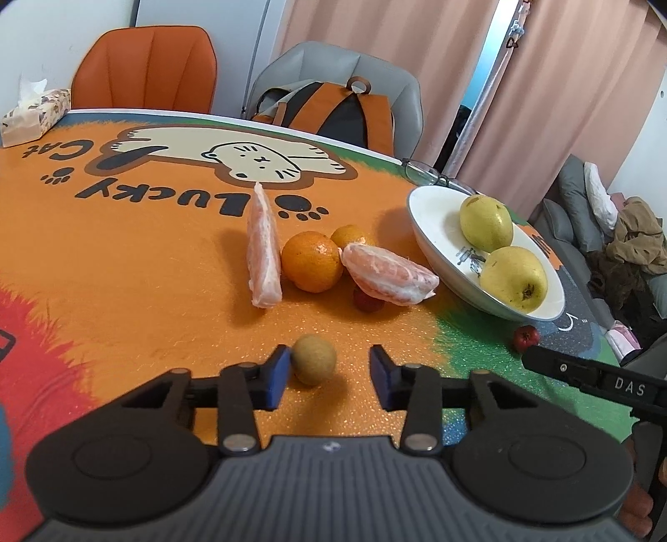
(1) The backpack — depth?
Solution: The distance from the camera to the backpack is 66.2 cm.
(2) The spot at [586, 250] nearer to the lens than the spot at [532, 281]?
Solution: No
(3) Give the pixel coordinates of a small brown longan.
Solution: [313, 359]
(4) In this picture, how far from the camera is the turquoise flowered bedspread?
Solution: I don't see the turquoise flowered bedspread anywhere in the frame.
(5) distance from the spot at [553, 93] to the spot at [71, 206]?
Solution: The distance from the spot at [553, 93] to the spot at [71, 206] is 205.5 cm.
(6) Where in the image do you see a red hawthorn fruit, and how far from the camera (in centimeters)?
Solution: [367, 300], 21.2 cm
